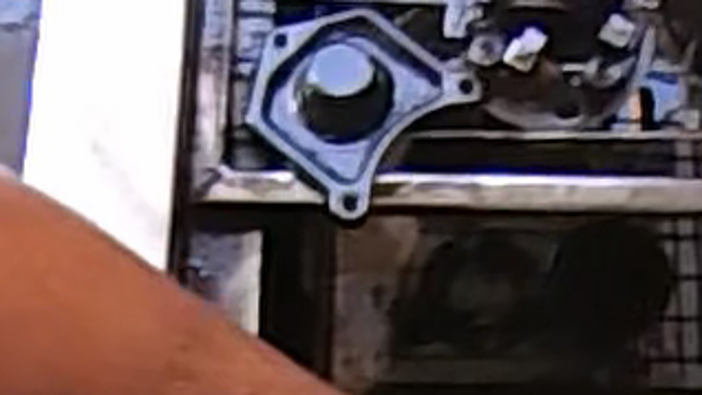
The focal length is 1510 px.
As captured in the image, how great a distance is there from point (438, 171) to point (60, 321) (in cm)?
16.4

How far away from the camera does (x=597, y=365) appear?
84.8 cm

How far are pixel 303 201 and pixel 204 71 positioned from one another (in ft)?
0.185

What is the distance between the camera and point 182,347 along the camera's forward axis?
1.372ft

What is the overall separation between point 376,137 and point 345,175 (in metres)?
0.017

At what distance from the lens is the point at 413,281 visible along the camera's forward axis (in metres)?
0.884

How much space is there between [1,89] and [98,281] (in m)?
0.133

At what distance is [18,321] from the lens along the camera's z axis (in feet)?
1.279

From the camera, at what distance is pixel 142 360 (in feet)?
1.343

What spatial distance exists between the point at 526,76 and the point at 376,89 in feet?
0.169

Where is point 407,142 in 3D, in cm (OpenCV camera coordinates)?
(1.9, -1.9, 52.1)

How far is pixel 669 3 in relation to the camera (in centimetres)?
52.7

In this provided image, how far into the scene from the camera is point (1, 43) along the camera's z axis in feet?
1.708

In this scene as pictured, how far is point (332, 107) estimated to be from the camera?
508 millimetres

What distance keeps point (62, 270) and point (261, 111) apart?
13.8 centimetres

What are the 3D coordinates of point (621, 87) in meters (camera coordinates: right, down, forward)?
(0.093, -0.038, 0.514)

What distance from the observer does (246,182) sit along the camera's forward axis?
51.7cm

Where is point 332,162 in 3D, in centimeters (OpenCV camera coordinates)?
(-0.6, -1.2, 51.7)
